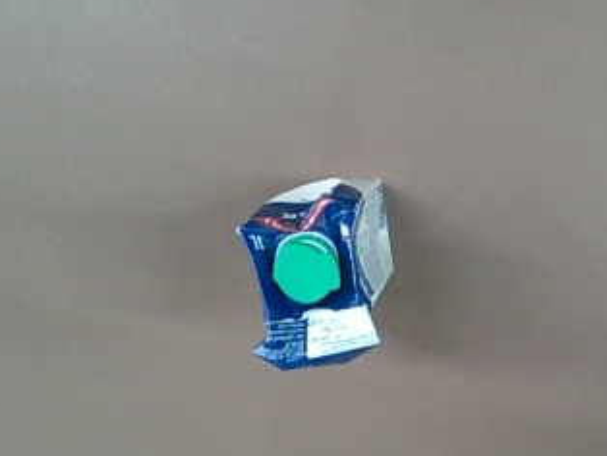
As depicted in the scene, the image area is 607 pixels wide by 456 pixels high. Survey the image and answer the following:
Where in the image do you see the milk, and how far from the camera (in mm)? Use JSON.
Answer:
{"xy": [314, 279], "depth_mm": 365}

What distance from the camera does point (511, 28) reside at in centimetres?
51.3

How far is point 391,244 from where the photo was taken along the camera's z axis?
1.796 feet

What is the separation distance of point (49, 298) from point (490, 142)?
0.35 m

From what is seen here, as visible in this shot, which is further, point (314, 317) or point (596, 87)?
point (596, 87)

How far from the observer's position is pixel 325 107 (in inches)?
21.36

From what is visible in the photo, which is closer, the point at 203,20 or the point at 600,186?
the point at 600,186

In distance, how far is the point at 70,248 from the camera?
0.59 meters

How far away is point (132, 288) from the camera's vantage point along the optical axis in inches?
23.11

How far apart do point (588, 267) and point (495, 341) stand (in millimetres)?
87

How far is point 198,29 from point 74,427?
0.32 meters

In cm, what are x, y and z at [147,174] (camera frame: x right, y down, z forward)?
(-11.2, -3.8, 57.2)

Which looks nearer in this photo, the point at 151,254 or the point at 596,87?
the point at 596,87

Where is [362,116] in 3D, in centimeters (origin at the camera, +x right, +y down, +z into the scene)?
(4.3, -7.9, 53.9)

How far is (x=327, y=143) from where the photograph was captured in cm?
54.6

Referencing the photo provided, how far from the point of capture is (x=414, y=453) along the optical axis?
0.57 m

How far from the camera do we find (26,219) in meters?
0.59

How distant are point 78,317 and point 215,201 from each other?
0.14m
